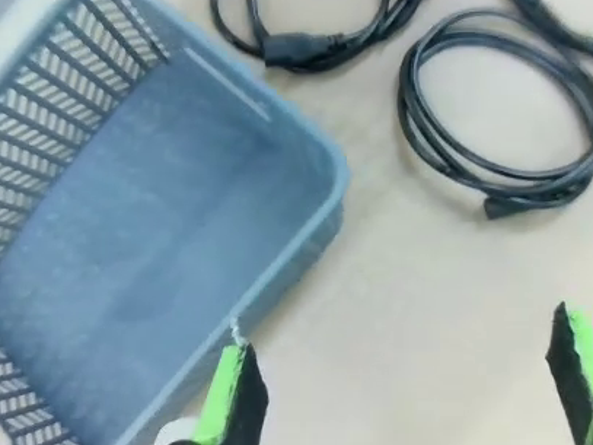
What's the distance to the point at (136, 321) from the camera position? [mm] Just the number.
387
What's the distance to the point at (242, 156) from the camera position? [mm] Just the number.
389
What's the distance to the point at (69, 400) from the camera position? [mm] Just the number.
390
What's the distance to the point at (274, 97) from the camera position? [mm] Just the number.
258
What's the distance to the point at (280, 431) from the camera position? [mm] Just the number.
361
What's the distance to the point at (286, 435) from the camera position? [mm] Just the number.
360
